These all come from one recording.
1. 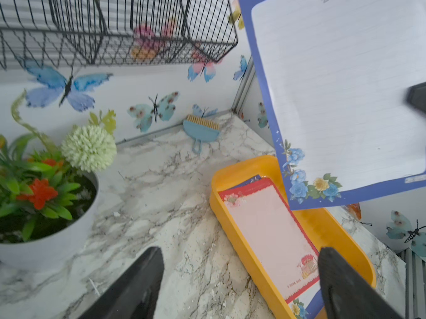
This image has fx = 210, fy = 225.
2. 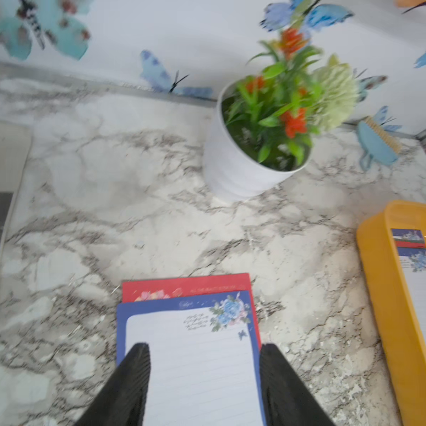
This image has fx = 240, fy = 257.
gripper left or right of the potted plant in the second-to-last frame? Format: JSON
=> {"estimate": "right"}
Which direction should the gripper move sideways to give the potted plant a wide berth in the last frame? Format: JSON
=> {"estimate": "left"}
